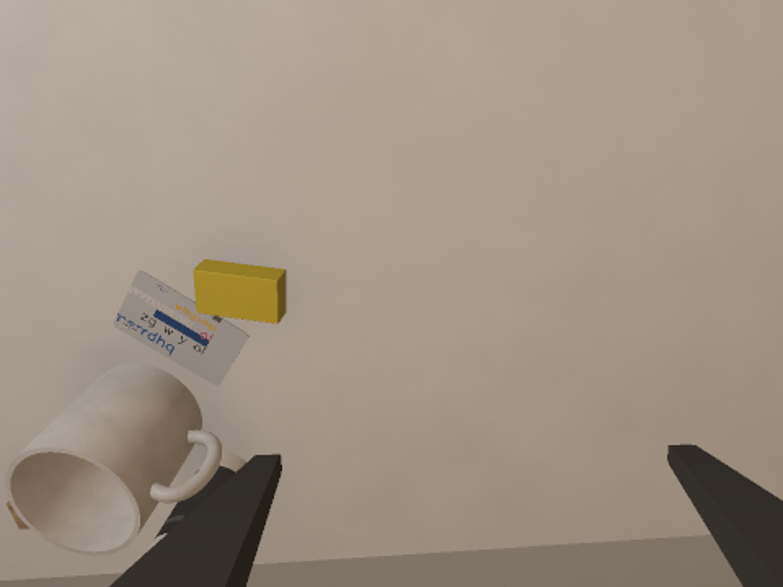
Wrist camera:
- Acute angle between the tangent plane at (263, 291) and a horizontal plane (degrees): 0
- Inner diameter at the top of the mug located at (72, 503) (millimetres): 82
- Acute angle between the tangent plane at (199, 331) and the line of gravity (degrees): 90
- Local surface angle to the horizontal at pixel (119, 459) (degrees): 90
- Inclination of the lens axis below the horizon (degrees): 62
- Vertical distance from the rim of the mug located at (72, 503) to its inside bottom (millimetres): 94
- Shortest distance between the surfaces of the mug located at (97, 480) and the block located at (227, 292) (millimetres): 72
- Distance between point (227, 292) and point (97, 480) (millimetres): 184
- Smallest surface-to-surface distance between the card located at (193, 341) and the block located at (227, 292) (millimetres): 6
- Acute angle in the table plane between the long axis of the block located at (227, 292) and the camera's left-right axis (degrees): 3
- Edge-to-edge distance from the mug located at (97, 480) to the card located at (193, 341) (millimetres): 12
